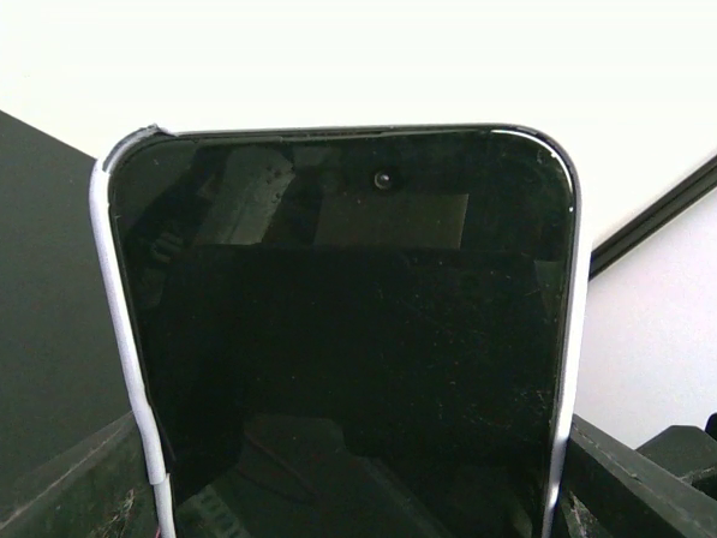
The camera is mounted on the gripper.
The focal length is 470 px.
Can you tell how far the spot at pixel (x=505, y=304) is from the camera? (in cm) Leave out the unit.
7.7
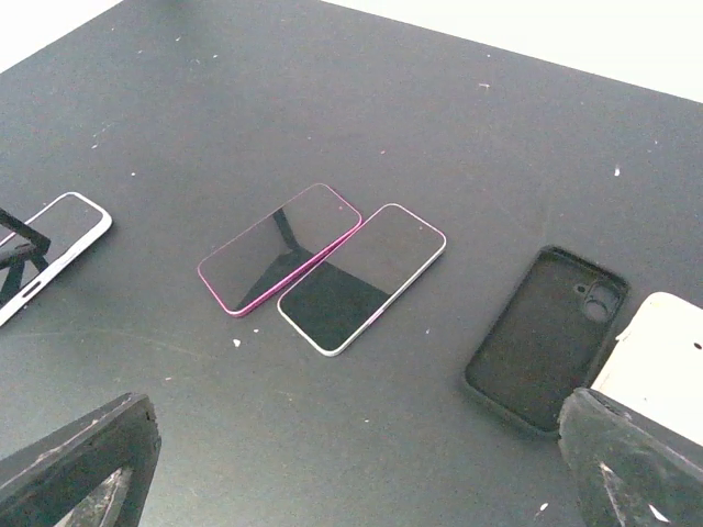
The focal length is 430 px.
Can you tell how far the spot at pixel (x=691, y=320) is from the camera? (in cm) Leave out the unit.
31.7
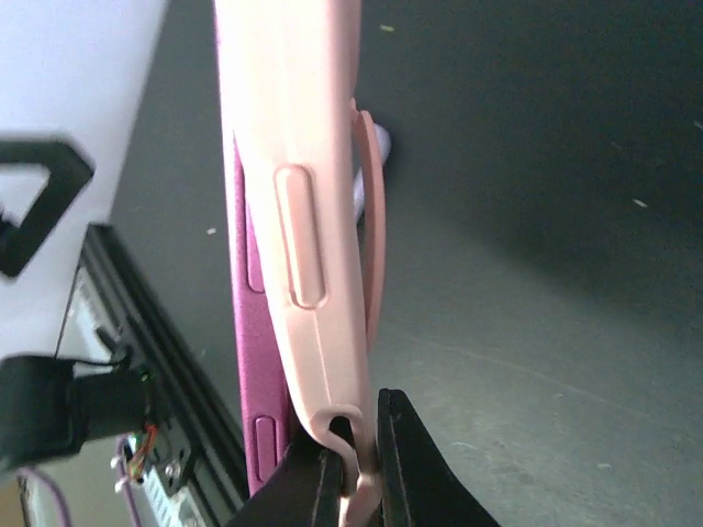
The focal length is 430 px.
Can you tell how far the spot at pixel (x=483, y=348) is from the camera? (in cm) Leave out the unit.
20.4
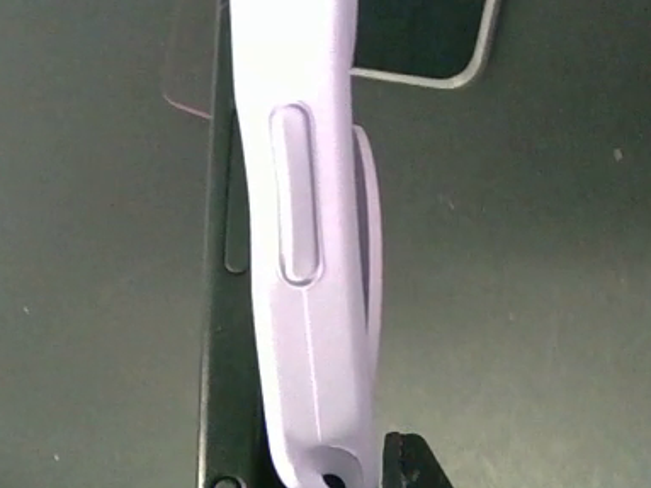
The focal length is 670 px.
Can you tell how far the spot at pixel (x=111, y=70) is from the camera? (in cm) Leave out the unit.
34.0
